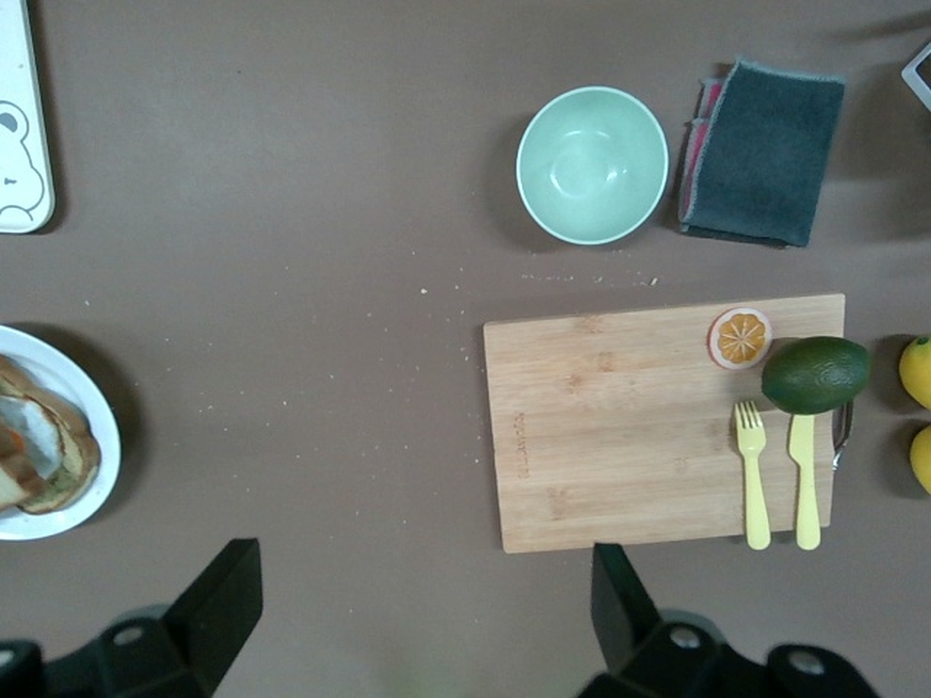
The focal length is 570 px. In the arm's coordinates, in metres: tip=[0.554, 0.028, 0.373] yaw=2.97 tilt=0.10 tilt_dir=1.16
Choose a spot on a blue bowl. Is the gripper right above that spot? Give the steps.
Blue bowl: at (592, 153)
Where the gripper would land: (463, 330)
Gap right in the image ≈ 0.112 m
Gap up in the image ≈ 0.155 m
Image right, in the arm's axes = (cos(yaw), sin(yaw)) = (cos(2.97), sin(2.97)) = (-0.985, 0.171)
Image up, in the arm's axes = (-sin(yaw), cos(yaw)) = (-0.171, -0.985)
Move = gap right * image right + gap up * image up = 0.112 * (-0.985, 0.171) + 0.155 * (-0.171, -0.985) = (-0.137, -0.134) m
New position = tip + move = (0.554, 0.028) + (-0.137, -0.134) = (0.417, -0.106) m
Length of the move = sqrt((-0.137)^2 + (-0.134)^2) = 0.192 m
Lined up (within 0.02 m)? 0.192 >= 0.02, so no
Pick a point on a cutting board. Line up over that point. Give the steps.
Cutting board: at (613, 403)
Where the gripper would land: (463, 330)
Gap right in the image ≈ 0.140 m
Gap up in the image ≈ -0.068 m
Image right, in the arm's axes = (cos(yaw), sin(yaw)) = (cos(2.97), sin(2.97)) = (-0.985, 0.171)
Image up, in the arm's axes = (-sin(yaw), cos(yaw)) = (-0.171, -0.985)
Move = gap right * image right + gap up * image up = 0.140 * (-0.985, 0.171) + (-0.068) * (-0.171, -0.985) = (-0.126, 0.091) m
New position = tip + move = (0.554, 0.028) + (-0.126, 0.091) = (0.428, 0.119) m
Length of the move = sqrt((-0.126)^2 + 0.091^2) = 0.155 m
Lined up before the move (within 0.02 m)? 0.155 >= 0.02, so no
